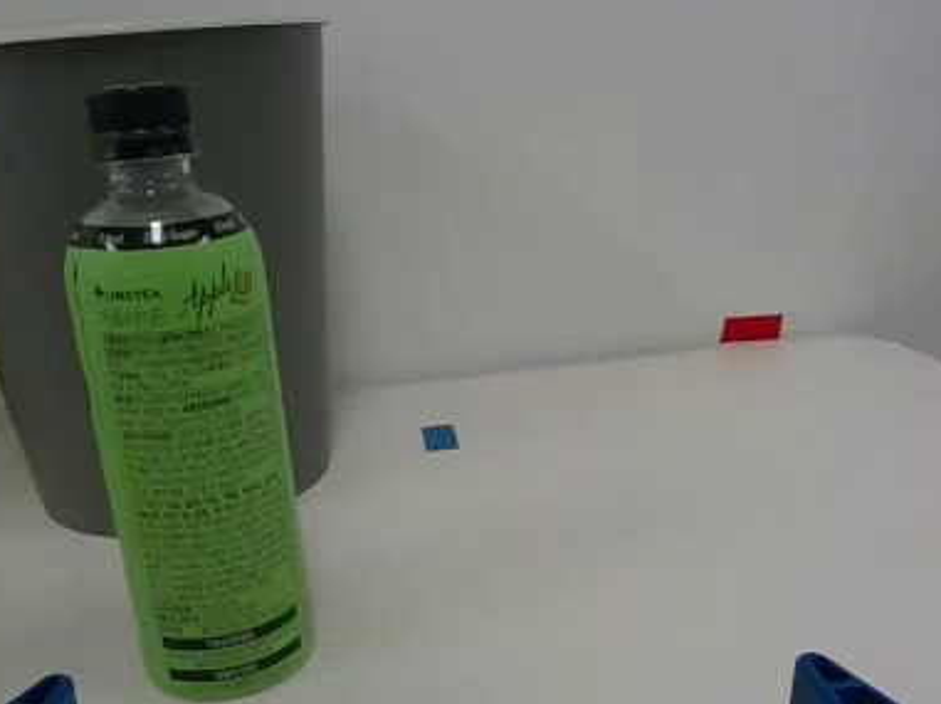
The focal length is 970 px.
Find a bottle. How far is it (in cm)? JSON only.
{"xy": [169, 314], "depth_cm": 29.2}
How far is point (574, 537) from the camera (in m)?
0.44
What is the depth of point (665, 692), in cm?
33.5
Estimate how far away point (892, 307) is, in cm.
69.4
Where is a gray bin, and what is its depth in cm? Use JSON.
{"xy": [6, 154], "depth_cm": 39.0}
